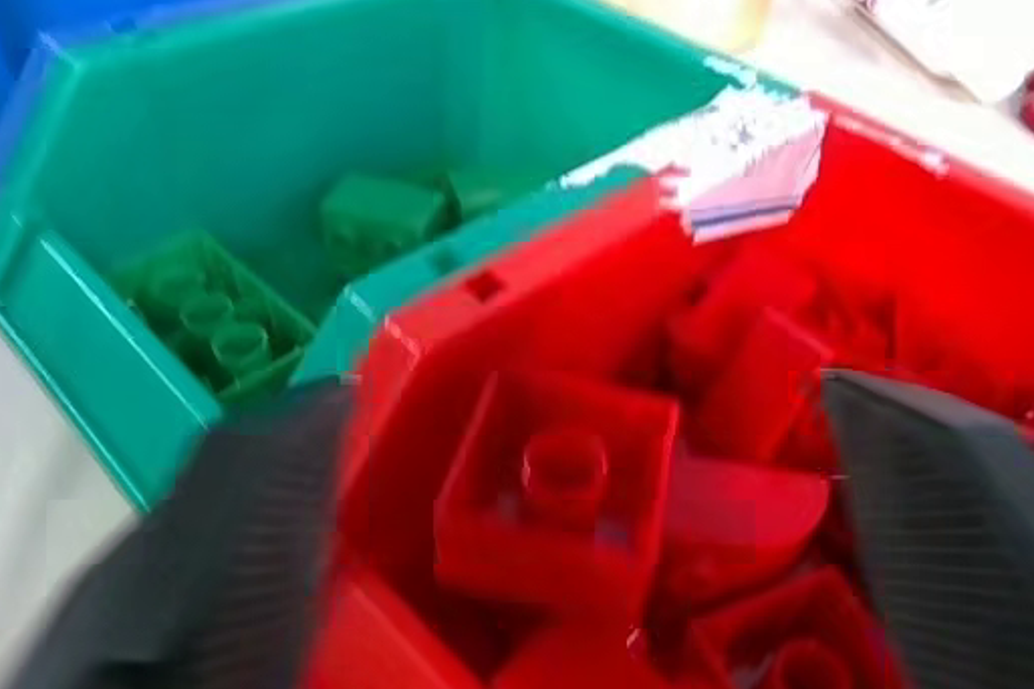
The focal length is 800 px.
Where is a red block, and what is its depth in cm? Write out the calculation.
Location: (551, 504)
Edges: (533, 602), (575, 376)
Size in the image = √((575 - 533)² + (602 - 376)²) = 230 px
True size ≈ 4.1 cm
Distance = focal length · true size / size in the image = 800 · 4.1 / 230 = 14.3 cm
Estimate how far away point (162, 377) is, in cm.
15.2
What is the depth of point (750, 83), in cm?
21.8
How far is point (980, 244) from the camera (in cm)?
19.7
